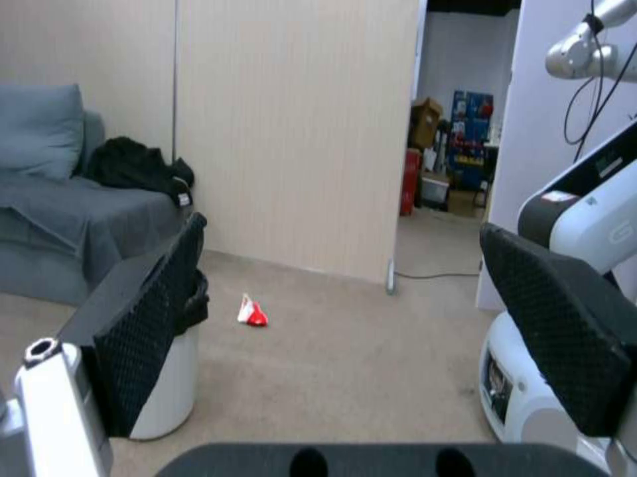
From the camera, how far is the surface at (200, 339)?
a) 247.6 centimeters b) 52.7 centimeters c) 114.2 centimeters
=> c) 114.2 centimeters
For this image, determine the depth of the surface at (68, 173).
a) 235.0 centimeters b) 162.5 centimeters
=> b) 162.5 centimeters
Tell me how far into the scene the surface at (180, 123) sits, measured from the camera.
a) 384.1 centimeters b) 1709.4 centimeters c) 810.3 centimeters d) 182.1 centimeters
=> d) 182.1 centimeters
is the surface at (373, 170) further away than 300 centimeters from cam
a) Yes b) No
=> b) No
